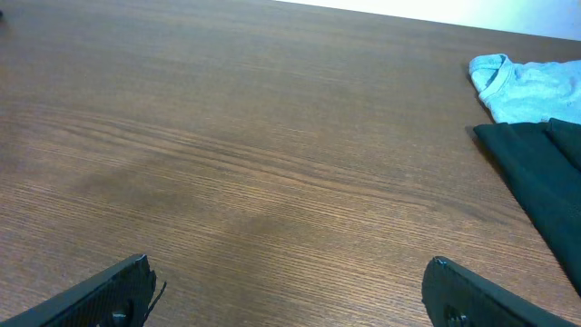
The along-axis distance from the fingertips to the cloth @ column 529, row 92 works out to 31 centimeters.
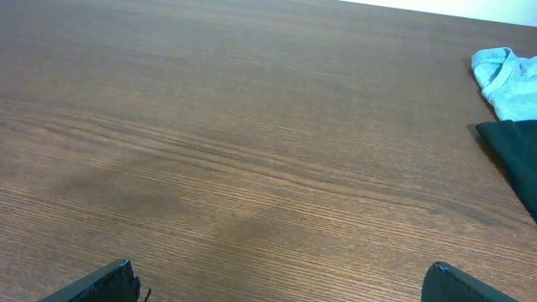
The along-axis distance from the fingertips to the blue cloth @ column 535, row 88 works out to 31 centimeters.
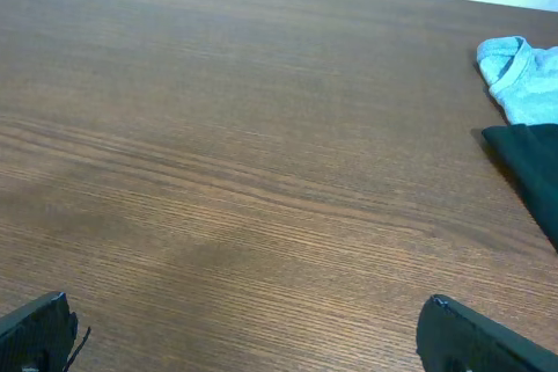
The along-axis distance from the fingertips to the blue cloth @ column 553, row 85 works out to 31 centimeters.
